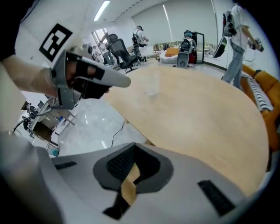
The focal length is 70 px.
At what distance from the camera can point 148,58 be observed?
2.571 m

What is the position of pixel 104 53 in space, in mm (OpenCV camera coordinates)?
(-1859, -3365, 2846)

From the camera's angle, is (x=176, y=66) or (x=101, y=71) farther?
(x=176, y=66)

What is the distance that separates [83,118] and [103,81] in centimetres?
148.6

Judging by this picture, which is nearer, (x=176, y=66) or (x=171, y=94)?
(x=171, y=94)

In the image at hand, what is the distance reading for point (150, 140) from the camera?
157 millimetres

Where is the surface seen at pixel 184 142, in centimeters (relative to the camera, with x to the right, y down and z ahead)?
(11.1, 7.1, 12.4)

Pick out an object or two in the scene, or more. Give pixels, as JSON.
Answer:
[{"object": "cup", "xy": [151, 86]}]

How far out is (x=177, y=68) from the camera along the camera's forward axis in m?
0.372

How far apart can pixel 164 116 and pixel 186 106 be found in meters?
0.082

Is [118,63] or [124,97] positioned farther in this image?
[118,63]

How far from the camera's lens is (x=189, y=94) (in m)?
0.205

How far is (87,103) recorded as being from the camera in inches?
61.38

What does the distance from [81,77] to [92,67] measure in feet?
0.085

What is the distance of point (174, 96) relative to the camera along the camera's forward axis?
0.222m

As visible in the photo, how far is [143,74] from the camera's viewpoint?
0.444 m

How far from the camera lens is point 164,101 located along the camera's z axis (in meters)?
0.223

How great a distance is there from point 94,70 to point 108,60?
4.652m
